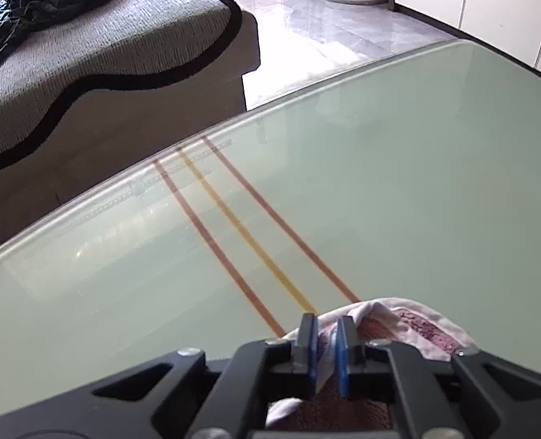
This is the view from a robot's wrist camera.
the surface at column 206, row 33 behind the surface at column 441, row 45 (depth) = 0.290 meters.
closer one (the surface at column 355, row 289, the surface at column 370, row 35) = The surface at column 355, row 289.
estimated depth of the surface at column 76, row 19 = 0.692 meters.
